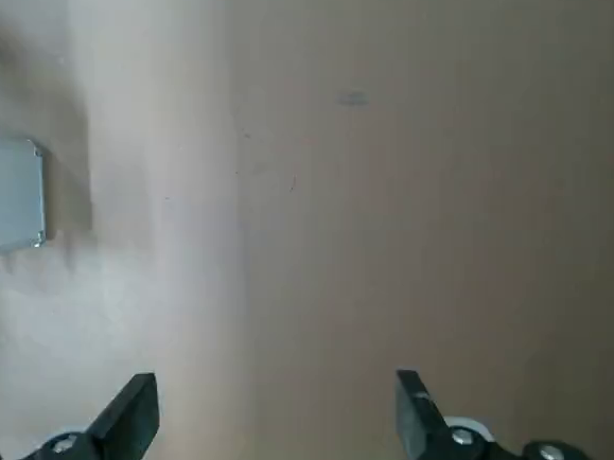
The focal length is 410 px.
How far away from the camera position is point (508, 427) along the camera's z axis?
25.13 inches

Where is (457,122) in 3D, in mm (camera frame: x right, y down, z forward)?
(213, -152, 582)

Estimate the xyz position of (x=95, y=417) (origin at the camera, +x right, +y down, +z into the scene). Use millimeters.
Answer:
(-353, 313, 675)

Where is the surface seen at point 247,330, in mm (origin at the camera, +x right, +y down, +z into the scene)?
(-93, 157, 640)

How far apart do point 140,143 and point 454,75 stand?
0.465 m

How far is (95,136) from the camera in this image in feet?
2.011

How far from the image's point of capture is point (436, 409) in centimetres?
11.3

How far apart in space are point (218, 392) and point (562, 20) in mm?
739

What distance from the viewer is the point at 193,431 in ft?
2.198

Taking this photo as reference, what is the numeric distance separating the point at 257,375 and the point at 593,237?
54.3cm

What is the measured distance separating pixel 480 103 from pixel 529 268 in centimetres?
25.1

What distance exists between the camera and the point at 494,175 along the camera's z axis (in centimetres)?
58.9

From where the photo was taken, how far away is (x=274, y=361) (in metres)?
0.645

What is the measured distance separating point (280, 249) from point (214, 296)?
0.419 ft

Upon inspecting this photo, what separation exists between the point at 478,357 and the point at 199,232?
0.467m

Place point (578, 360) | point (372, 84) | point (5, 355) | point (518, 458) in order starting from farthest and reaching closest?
1. point (5, 355)
2. point (578, 360)
3. point (372, 84)
4. point (518, 458)

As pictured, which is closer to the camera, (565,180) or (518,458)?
(518,458)

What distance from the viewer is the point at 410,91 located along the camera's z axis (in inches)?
22.82

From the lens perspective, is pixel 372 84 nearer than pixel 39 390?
Yes

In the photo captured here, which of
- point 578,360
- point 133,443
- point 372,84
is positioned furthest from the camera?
point 578,360

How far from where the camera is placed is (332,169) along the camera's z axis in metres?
0.600

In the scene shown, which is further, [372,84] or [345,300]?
[345,300]

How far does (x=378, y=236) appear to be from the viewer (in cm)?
61.0
